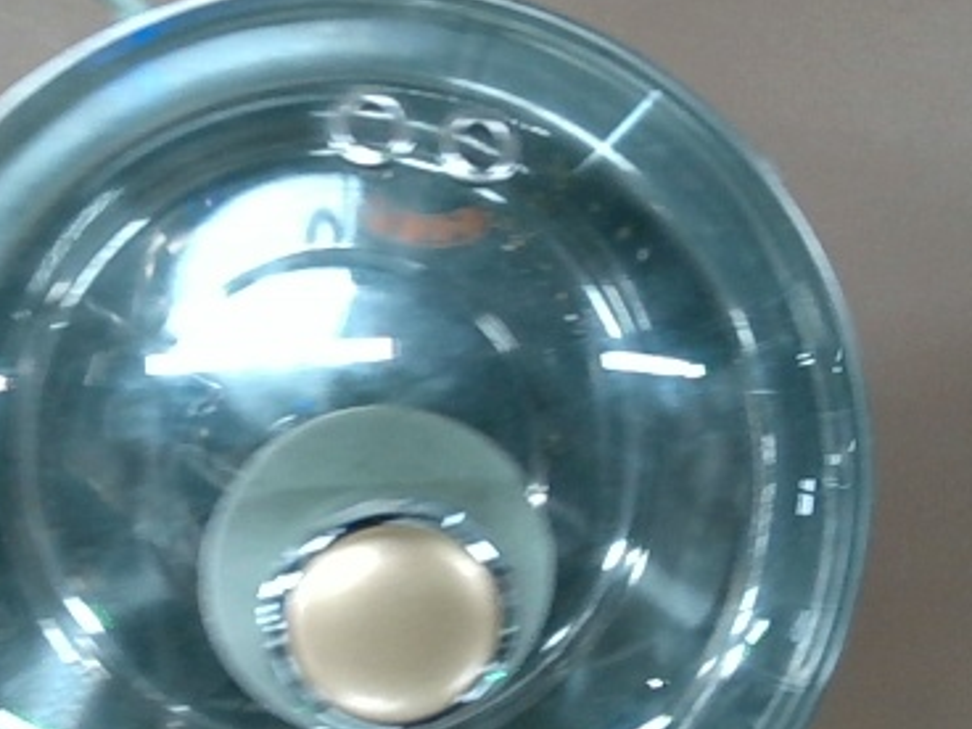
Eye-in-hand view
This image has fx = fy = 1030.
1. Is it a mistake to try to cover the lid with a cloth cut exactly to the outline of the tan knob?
Yes
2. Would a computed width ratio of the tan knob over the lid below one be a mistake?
No
